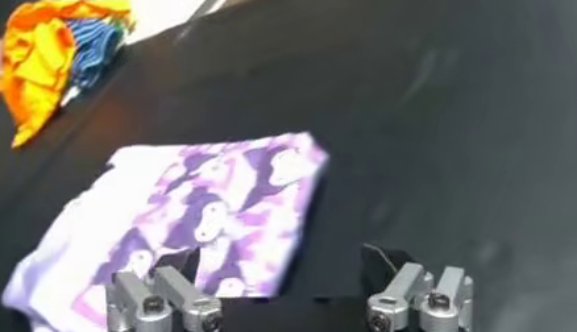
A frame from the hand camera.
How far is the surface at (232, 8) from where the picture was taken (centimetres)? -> 67.7
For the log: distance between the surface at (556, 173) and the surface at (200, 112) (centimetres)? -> 35.7
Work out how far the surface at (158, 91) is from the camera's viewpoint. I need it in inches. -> 23.8
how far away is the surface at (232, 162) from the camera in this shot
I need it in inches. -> 12.8
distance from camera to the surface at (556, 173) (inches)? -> 8.9
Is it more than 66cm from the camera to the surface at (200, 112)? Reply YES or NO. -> NO
